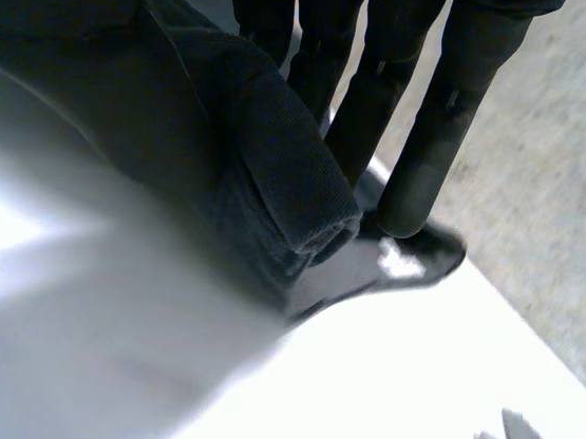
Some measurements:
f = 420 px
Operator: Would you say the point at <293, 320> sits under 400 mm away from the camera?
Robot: Yes
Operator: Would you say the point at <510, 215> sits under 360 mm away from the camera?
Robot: No
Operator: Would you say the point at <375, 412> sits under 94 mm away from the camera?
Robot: No
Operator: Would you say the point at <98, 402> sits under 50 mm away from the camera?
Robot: No
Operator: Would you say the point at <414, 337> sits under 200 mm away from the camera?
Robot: No
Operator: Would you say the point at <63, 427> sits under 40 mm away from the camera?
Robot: No
